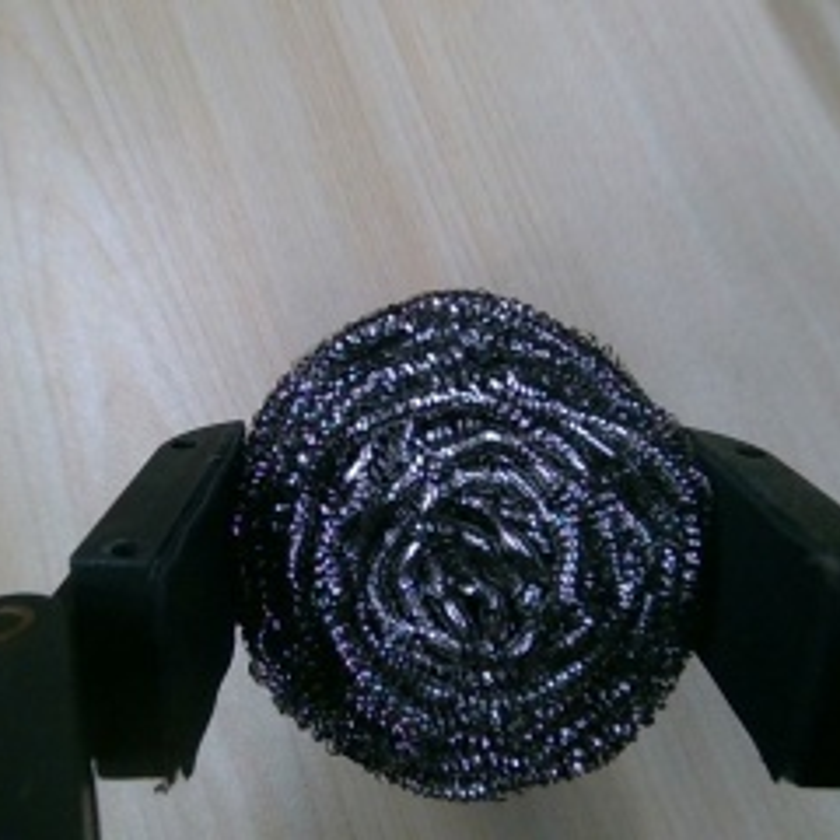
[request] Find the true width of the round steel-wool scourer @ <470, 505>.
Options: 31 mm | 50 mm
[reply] 50 mm
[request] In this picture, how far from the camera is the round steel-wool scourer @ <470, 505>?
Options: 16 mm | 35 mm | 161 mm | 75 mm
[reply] 75 mm
